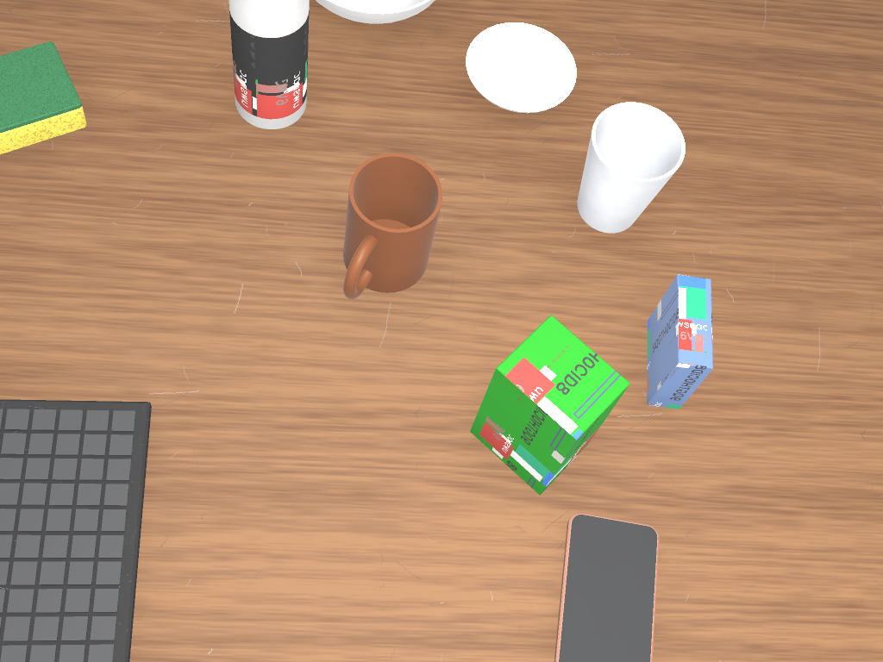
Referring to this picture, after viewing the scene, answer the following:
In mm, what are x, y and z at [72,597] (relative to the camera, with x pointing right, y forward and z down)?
(-255, 778, 184)

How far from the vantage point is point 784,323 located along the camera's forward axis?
0.966 metres

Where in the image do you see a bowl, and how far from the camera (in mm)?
[521,67], 1048 mm

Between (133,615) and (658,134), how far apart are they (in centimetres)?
55.8

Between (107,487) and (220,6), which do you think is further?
(220,6)

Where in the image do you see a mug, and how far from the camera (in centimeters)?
[395, 206], 93.8 centimeters

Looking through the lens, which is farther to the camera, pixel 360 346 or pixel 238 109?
pixel 238 109

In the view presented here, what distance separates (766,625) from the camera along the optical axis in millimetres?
848

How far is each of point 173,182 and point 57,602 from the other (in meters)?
0.362

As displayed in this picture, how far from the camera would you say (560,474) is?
88.0 centimetres

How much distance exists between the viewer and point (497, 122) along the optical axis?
3.351 feet

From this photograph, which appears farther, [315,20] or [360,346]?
[315,20]

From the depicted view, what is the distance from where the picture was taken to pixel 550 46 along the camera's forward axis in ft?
3.439

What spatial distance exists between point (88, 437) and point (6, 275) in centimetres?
16.4

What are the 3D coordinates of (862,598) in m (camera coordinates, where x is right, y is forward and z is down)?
(0.324, 0.867, 0.206)

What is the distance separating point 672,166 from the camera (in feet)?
3.021

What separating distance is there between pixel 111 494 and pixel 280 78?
361mm

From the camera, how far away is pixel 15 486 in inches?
31.74

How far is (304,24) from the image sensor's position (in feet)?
2.933
